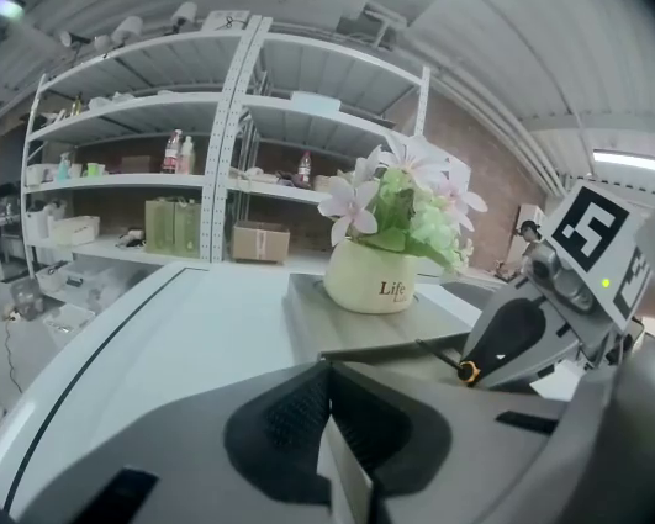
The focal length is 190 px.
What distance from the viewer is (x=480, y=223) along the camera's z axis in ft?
6.497

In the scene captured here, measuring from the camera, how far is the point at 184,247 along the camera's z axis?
2.778 ft

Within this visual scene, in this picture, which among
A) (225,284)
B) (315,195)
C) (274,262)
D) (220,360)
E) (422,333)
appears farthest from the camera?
(274,262)

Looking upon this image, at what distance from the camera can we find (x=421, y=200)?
0.159 m

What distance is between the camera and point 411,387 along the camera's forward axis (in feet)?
0.204

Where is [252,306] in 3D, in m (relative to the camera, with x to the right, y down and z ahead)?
(-0.116, 0.068, 0.269)

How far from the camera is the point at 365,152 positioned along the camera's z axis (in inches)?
47.84

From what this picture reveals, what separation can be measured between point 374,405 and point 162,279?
382 mm

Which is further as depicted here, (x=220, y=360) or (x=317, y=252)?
(x=317, y=252)

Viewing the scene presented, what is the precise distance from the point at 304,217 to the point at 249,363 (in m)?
1.451

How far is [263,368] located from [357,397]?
0.128 meters

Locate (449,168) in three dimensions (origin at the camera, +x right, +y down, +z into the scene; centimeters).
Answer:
(10.7, -8.4, 13.9)

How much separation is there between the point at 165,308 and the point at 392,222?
1.008 ft

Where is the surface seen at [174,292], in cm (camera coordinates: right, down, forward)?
(-24.5, 4.7, 24.5)

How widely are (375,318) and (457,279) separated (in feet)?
5.396

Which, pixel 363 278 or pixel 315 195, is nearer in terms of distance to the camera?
pixel 363 278

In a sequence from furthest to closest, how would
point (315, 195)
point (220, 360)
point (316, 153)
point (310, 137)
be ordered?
point (316, 153) > point (310, 137) > point (315, 195) > point (220, 360)

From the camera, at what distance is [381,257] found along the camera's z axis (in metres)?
0.201

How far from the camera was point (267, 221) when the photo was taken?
1474 mm

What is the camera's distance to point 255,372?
155 mm

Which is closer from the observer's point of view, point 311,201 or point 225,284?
point 225,284

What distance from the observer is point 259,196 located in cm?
139.2

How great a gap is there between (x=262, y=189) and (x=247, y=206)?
0.628 meters
